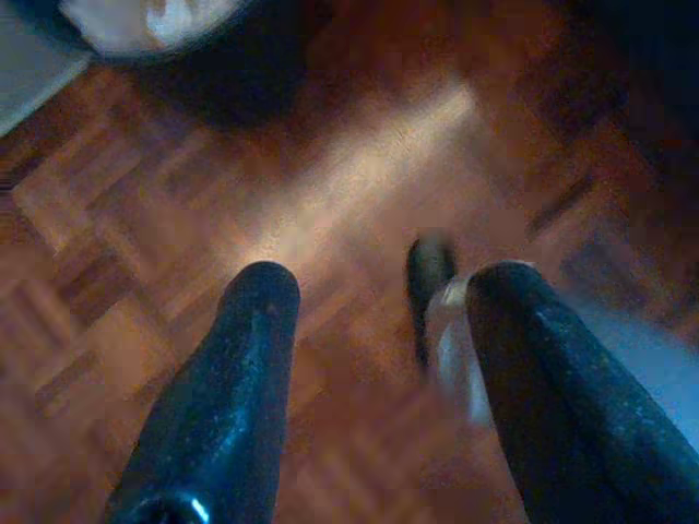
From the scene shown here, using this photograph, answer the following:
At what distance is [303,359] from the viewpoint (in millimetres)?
662

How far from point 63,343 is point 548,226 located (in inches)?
30.10

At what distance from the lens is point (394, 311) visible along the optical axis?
65.1 centimetres

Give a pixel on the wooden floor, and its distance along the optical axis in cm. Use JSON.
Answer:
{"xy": [327, 175], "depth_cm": 66.0}

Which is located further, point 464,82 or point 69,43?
point 464,82

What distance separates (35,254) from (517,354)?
2.680 ft

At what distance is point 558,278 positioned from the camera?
0.636 metres

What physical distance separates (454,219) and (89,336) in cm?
59.3

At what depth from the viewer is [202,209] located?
67.7 centimetres

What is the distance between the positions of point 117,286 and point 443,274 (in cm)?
50.0

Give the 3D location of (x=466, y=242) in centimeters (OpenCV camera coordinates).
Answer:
(17.4, -2.8, 64.4)

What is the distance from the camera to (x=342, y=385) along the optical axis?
656 millimetres

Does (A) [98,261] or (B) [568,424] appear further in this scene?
(A) [98,261]

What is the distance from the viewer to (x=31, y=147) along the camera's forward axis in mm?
701

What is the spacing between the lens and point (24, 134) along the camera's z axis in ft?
2.300

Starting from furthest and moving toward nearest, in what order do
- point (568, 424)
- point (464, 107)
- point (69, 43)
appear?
point (464, 107) → point (69, 43) → point (568, 424)

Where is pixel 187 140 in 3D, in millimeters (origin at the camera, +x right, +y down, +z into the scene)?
(-246, -187, 678)

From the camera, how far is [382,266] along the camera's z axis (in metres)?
0.653
